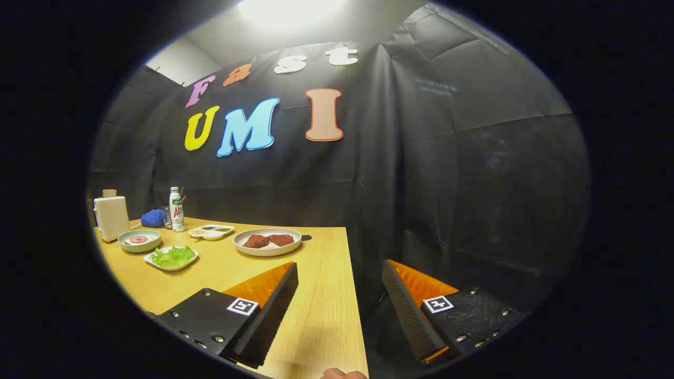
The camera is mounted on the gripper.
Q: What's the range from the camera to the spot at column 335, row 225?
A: 65.3 cm
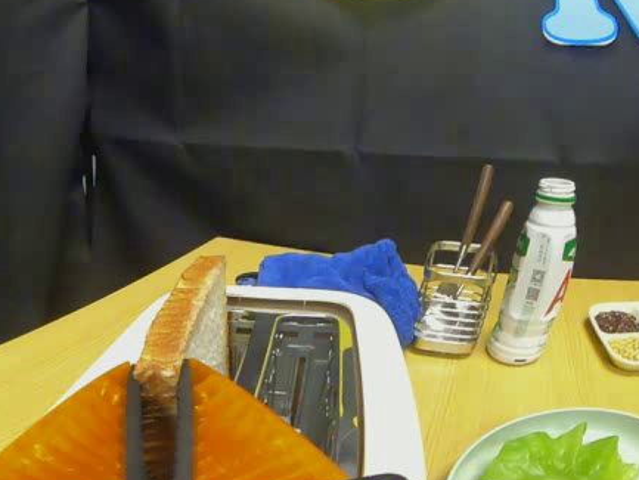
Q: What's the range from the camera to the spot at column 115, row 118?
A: 84.5 cm
